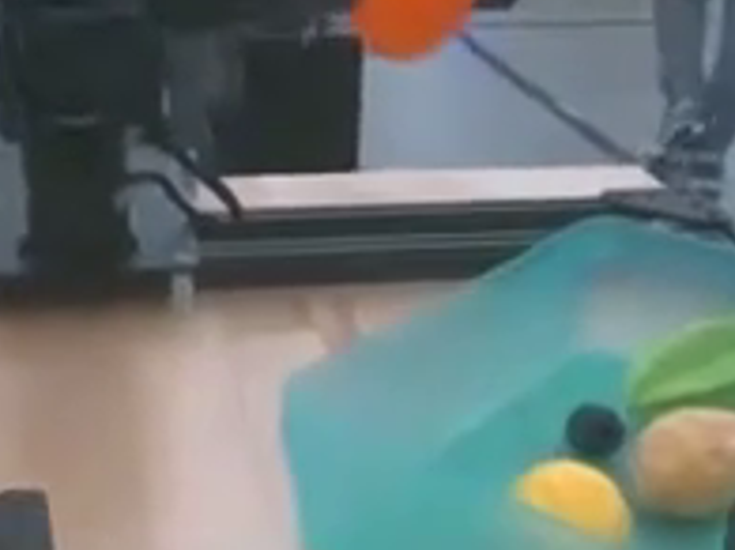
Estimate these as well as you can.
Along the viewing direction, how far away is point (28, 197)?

approximately 637 mm

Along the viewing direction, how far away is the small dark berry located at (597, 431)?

approximately 513 mm

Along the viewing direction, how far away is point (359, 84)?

approximately 2645 mm

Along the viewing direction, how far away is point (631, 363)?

approximately 599 mm

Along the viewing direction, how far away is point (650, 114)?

approximately 3708 mm

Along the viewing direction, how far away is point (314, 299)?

approximately 671 mm

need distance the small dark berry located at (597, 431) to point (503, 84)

approximately 3549 mm

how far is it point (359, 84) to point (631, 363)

approximately 2098 mm

